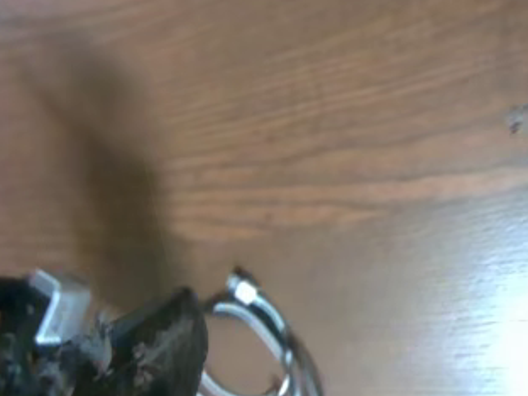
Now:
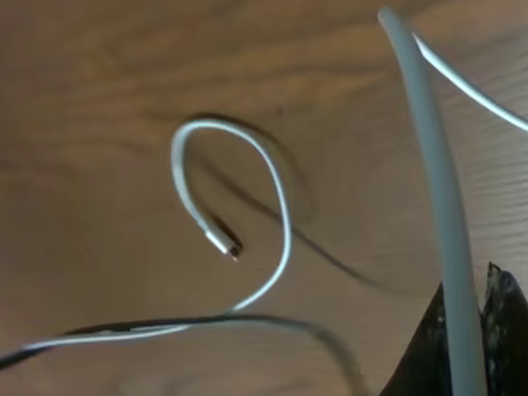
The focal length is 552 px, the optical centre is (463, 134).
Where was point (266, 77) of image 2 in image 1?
[306, 204]
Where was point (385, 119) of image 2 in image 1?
[380, 239]
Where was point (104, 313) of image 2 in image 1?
hidden
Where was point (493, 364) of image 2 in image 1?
on the gripper
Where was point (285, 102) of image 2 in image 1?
[315, 221]
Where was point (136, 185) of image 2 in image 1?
[174, 269]
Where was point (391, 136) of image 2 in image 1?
[382, 250]
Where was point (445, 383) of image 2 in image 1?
on the gripper
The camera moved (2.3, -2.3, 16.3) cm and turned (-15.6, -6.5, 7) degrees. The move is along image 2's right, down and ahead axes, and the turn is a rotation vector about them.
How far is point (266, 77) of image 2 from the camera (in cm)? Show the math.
Match in image 1: (306, 204)
Lens distortion: small
Without the rotation = (306, 204) rotated by (15.6, 6.5, -7) degrees = (372, 68)
Disparity in x = 372 - 266 = 106 px
Pixels from centre = 372 - 463 = -91 px
Depth = (focal length * move right - pixels from centre * move ahead) / disparity = (552 * 2.3 - (-91) * 16.3) / 106 = (1269.6 - (-1483.3)) / 106 = 2752.9 / 106 = 26.0 cm
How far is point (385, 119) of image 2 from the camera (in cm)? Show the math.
Match in image 1: (380, 239)
Lens distortion: small
Without the rotation = (380, 239) rotated by (15.6, 6.5, -7) degrees = (448, 93)
Disparity in x = 448 - 385 = 63 px
Pixels from centre = 448 - 463 = -15 px
Depth = (focal length * move right - pixels from centre * move ahead) / disparity = (552 * 2.3 - (-15) * 16.3) / 63 = (1269.6 - (-244.5)) / 63 = 1514.1 / 63 = 24.0 cm
